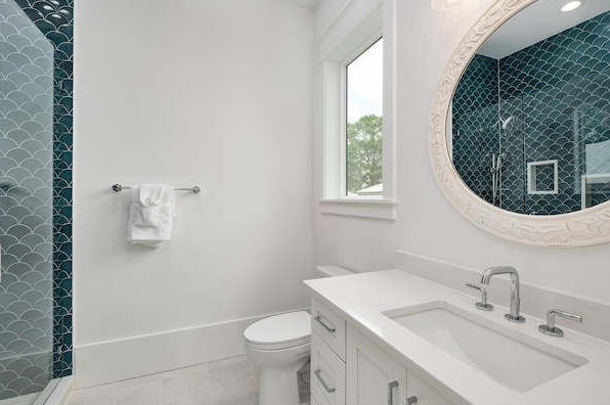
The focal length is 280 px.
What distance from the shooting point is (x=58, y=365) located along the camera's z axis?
5.62 feet

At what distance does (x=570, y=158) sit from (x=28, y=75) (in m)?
2.38

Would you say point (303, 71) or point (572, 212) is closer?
point (572, 212)

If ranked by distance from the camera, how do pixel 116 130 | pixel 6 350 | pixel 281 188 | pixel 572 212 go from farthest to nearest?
pixel 281 188 > pixel 116 130 > pixel 6 350 > pixel 572 212

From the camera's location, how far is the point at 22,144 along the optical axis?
1.48 meters

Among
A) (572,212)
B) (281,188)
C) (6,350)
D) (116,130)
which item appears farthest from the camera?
(281,188)

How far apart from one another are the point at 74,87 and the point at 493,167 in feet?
7.43

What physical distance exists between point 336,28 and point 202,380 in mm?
2523

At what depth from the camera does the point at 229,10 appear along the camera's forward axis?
2093 millimetres

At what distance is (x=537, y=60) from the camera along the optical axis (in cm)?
86

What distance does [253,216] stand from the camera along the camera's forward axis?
2.18 meters

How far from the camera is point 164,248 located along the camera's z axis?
6.40ft

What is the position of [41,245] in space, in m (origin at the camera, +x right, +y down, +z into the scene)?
(-1.45, 0.24, 1.62)

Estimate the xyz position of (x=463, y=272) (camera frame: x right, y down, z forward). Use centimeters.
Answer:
(60, 26, 105)

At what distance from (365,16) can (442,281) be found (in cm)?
155

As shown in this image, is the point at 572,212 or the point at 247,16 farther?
the point at 247,16

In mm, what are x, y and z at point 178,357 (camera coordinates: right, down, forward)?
(-851, 1049, 1948)

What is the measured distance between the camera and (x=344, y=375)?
37.4 inches

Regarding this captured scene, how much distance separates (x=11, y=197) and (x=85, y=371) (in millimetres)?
1111

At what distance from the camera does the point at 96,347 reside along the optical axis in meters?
1.79

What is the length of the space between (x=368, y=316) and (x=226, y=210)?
1.49 meters

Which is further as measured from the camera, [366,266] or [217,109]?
[217,109]

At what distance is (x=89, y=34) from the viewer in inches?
70.0
